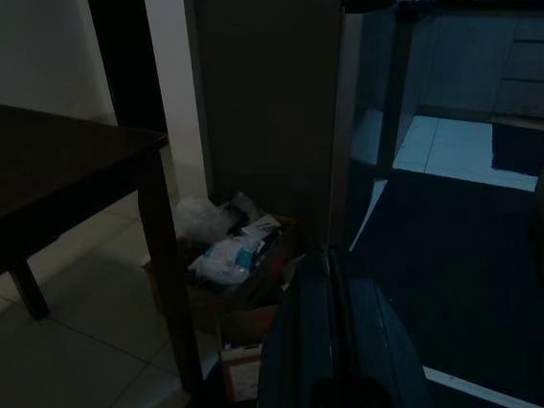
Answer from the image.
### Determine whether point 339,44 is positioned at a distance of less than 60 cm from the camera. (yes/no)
No

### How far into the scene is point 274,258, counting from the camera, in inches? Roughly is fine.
About 47 in from the camera.

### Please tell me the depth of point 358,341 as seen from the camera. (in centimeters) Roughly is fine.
Its depth is about 7 cm.

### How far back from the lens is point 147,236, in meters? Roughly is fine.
It's about 0.72 m away.

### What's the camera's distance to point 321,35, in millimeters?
1007 mm from the camera.

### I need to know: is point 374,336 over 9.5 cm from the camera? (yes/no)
No

